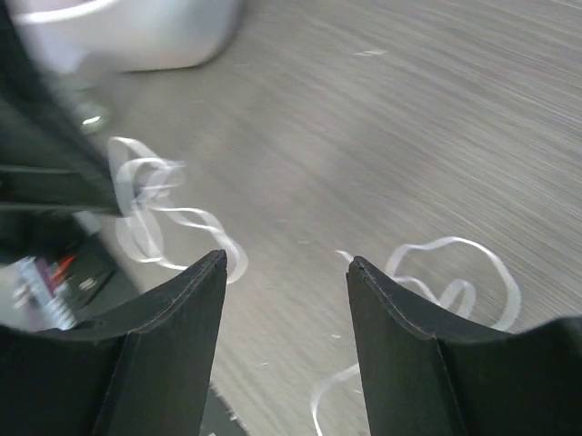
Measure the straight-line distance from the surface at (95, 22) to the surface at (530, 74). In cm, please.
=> 42.6 cm
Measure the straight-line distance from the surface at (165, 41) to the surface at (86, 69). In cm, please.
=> 23.7 cm
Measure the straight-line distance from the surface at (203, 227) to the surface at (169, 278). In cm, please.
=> 7.1 cm
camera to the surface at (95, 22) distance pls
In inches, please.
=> 14.4 in
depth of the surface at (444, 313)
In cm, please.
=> 8.5 cm
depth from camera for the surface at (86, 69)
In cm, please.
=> 55.5 cm
